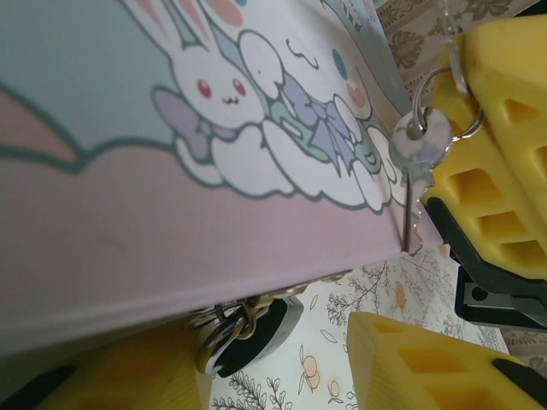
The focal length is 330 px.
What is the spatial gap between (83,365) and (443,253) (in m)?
0.397

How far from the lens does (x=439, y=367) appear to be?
0.232 ft

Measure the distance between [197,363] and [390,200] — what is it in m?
0.056

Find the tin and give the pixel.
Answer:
[172,214]

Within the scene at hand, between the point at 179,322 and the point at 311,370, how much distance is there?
0.086 m

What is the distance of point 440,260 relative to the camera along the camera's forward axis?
0.366m

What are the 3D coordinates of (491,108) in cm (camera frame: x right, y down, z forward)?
(4.2, -1.9, 6.4)

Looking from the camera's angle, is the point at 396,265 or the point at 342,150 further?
the point at 396,265

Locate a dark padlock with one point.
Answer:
(257, 328)

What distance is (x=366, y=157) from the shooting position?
0.068 meters

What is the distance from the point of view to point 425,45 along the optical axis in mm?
546

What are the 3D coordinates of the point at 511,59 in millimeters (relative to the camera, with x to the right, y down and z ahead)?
(44, -27, 61)

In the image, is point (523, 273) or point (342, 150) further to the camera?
point (523, 273)

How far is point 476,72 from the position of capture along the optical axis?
0.206 feet

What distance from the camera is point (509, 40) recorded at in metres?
0.063

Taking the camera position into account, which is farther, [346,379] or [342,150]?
[346,379]

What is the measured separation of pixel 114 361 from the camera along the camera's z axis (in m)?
0.067

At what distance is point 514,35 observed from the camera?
0.064 meters
